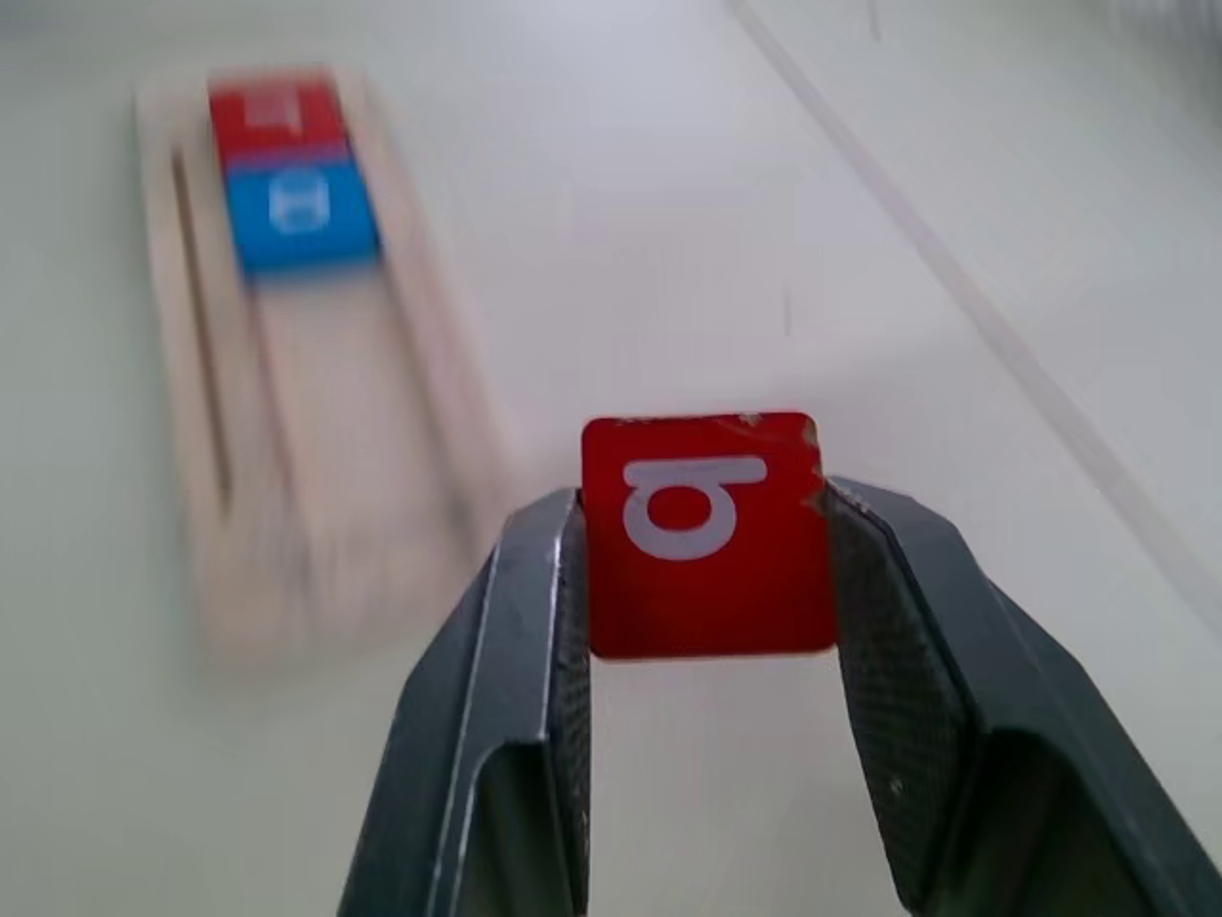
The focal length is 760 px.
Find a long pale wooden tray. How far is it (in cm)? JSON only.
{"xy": [340, 469], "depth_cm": 15.2}
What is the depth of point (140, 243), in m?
0.177
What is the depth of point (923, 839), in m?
0.064
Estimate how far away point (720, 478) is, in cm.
10.0
